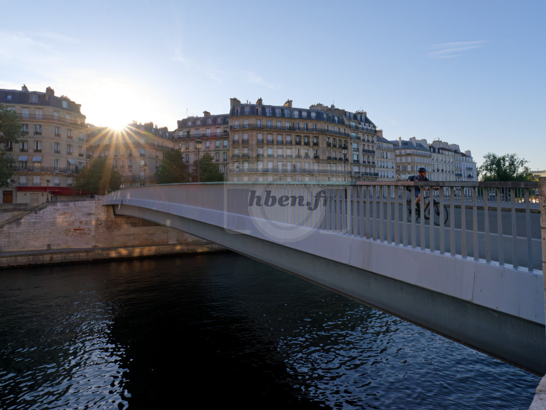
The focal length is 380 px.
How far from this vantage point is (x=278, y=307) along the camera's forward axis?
57.3 feet

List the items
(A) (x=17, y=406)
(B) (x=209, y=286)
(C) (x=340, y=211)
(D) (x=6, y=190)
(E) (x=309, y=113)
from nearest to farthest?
(C) (x=340, y=211) < (A) (x=17, y=406) < (B) (x=209, y=286) < (D) (x=6, y=190) < (E) (x=309, y=113)

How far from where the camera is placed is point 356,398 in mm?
9822

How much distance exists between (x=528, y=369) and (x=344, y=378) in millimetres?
7491

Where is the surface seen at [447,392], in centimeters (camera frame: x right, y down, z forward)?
(448, 481, 986)

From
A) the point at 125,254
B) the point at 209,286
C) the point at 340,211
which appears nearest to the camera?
the point at 340,211

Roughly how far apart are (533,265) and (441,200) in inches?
50.2

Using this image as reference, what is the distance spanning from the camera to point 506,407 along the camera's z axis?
9129 millimetres

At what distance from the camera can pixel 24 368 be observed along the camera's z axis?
1219cm

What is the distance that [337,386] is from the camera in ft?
34.2

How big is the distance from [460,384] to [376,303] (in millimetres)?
6423

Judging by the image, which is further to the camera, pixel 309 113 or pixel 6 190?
pixel 309 113

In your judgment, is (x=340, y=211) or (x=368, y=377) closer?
(x=340, y=211)

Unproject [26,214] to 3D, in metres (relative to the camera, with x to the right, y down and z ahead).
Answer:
(-19.85, 0.73, 31.79)

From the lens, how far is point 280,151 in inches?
2295

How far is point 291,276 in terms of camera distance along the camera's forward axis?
76.1 ft

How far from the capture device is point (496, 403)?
935cm

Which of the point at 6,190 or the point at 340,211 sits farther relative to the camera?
the point at 6,190

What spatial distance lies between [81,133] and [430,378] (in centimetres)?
5752

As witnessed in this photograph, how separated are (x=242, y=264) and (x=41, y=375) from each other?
16879 millimetres

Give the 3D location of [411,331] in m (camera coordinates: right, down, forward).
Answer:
(5.15, 4.69, 14.26)

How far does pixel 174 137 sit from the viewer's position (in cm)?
6762

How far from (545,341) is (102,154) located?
65.6 metres
